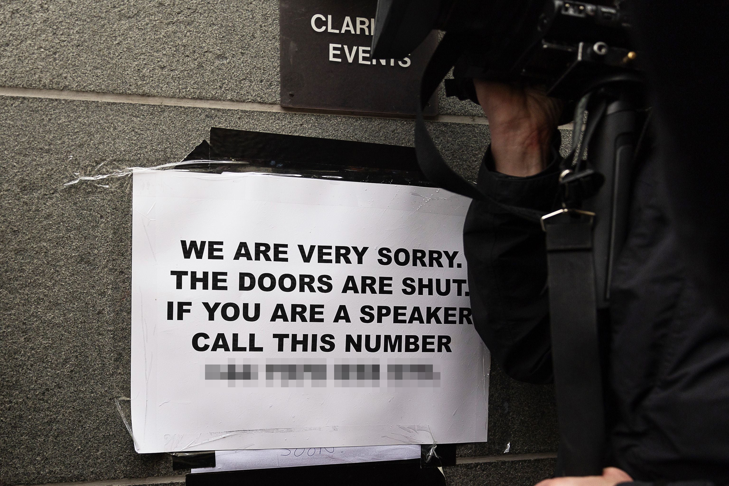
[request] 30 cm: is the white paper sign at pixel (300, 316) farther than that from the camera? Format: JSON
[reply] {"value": true}
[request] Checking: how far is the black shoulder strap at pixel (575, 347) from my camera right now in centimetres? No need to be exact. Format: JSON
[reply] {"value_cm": 45}
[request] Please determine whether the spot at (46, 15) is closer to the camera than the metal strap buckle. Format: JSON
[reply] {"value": false}
